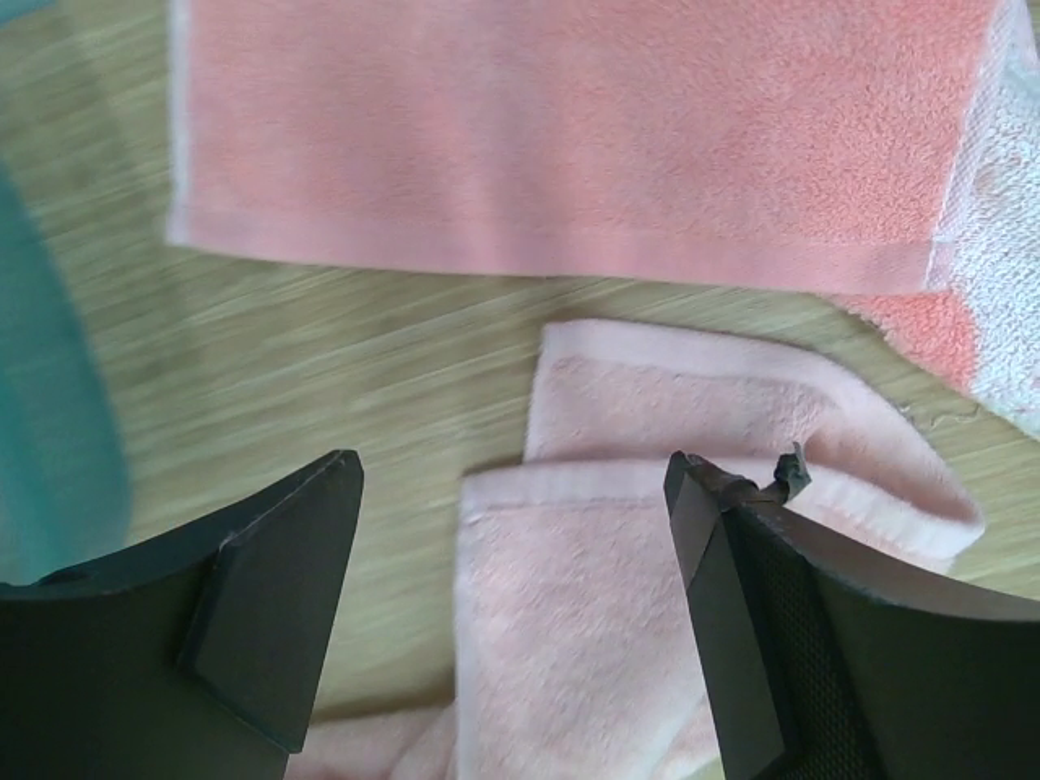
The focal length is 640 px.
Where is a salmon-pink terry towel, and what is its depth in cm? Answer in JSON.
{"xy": [785, 145], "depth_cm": 18.1}
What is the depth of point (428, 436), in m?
0.224
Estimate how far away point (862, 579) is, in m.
0.072
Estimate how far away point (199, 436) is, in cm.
22.9
